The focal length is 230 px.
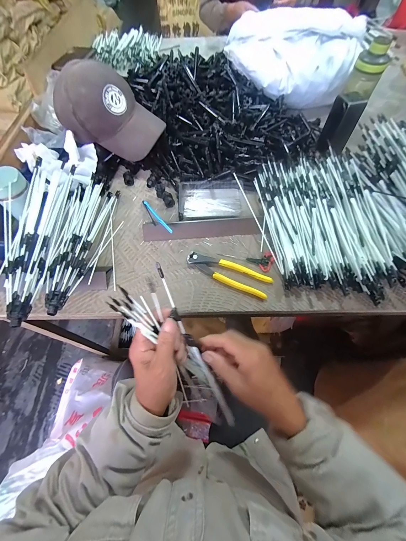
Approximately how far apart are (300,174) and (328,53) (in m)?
0.424

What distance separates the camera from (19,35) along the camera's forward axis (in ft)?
5.983

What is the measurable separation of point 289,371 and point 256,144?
38.22 inches

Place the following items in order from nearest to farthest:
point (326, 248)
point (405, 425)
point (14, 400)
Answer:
point (326, 248) → point (405, 425) → point (14, 400)

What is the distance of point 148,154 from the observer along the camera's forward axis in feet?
1.808

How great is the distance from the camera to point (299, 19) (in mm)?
640

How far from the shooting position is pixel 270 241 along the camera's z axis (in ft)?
1.536

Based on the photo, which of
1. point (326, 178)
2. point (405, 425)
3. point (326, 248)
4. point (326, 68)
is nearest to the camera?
point (326, 248)

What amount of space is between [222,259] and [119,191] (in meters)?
0.312

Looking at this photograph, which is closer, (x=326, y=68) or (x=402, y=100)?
(x=326, y=68)

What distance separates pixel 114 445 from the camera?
263 mm

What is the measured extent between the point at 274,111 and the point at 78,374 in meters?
1.062

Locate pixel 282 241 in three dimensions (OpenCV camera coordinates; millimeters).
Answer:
(153, -55, 450)

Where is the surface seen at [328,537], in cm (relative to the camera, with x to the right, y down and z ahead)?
(11.5, 24.6, 21.4)

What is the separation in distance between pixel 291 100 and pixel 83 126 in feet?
1.852

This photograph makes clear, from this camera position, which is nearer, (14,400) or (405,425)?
(405,425)

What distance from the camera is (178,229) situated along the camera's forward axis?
0.487 metres

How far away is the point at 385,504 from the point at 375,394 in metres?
0.496

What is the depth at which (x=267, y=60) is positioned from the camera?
62.3cm

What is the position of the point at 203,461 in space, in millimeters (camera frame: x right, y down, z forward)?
(0, 319, 388)

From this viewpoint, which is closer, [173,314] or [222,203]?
[173,314]

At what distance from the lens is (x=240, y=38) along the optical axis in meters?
0.664

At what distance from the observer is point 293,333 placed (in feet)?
3.654
